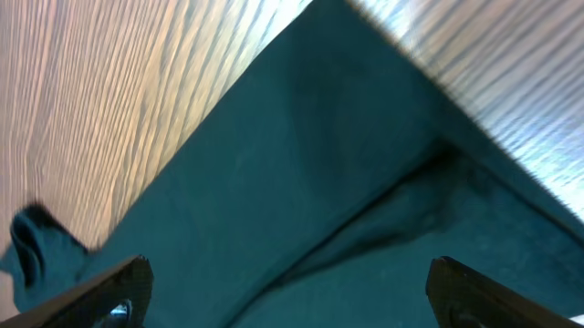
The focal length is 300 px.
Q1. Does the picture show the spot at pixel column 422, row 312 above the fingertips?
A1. No.

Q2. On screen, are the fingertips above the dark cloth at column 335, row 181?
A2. No.

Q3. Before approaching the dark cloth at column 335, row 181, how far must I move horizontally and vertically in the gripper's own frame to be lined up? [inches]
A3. Go 1.2 in to the right and 1.1 in down.

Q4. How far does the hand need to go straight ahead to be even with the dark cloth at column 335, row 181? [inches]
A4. The dark cloth at column 335, row 181: 4.4 in.

